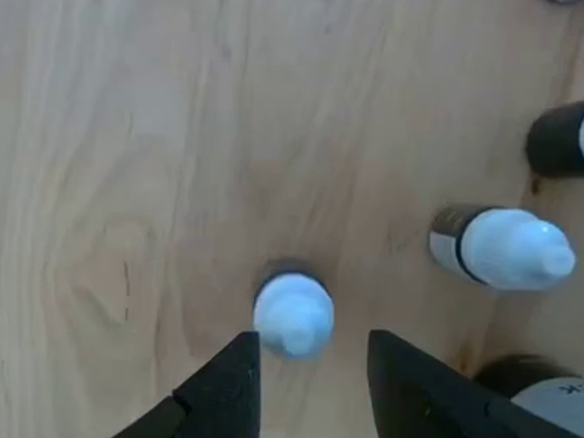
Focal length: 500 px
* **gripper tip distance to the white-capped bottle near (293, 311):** 0.9 cm
